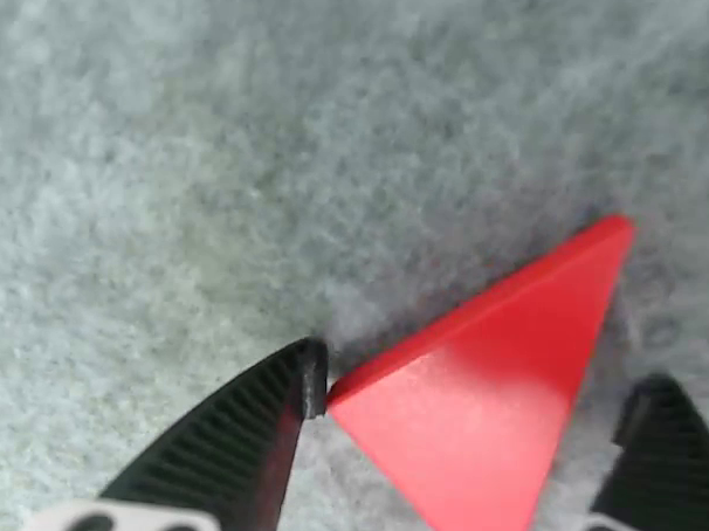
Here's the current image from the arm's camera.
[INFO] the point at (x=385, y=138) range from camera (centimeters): 10
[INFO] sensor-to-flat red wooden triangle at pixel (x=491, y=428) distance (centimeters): 11
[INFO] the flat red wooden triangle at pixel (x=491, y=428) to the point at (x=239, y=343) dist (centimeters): 6
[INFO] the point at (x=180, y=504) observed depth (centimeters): 8
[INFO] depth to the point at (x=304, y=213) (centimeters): 11
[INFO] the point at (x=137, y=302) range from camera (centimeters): 12
